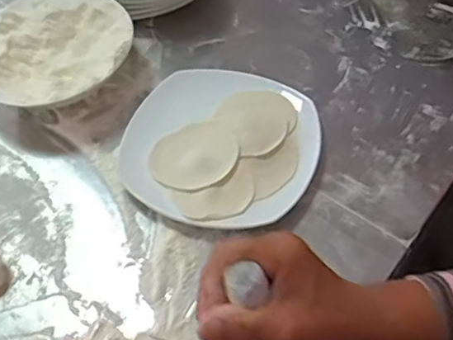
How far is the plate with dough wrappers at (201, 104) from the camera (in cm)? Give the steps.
Edges: (119, 148), (322, 148)
Actual size ≈ 19.5 cm
Size in pixels = 322 − 119 = 203 px
Focal length ≈ 580 px
Distance = focal length × actual size ÷ size in pixels = 580 × 19.5 ÷ 203 = 55.7 cm
